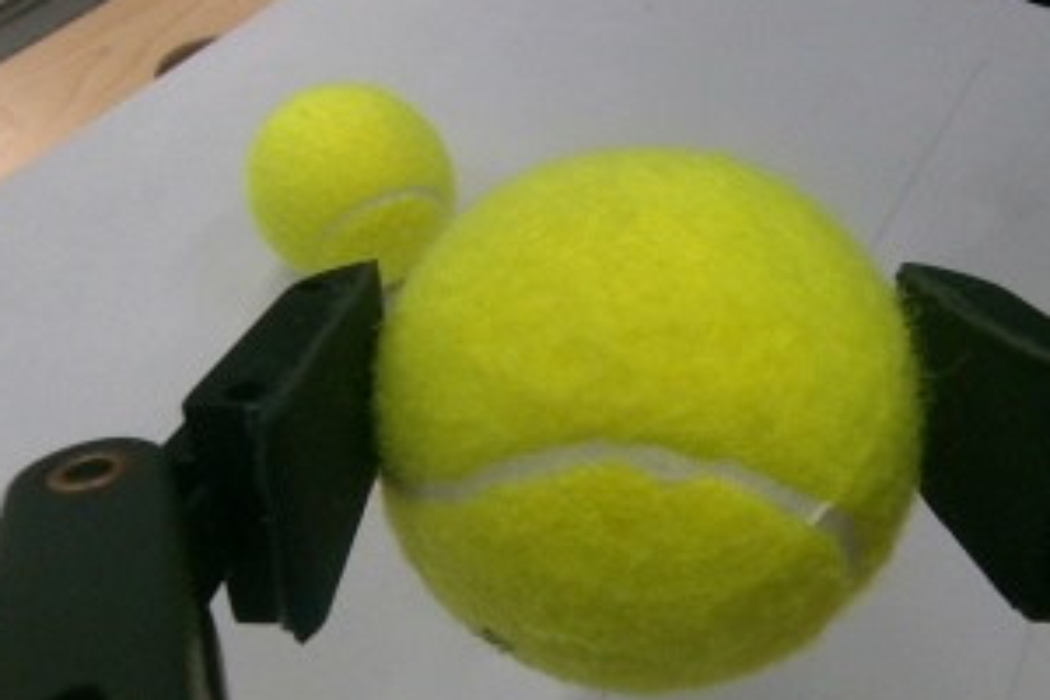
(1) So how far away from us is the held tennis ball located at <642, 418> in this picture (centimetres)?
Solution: 8.1 centimetres, roughly.
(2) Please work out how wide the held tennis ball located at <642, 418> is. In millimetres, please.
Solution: I'd say 68 millimetres.
